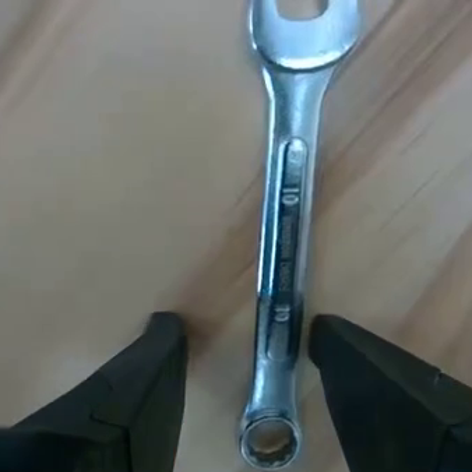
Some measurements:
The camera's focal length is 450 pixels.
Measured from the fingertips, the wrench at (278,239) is 1.1 in away.
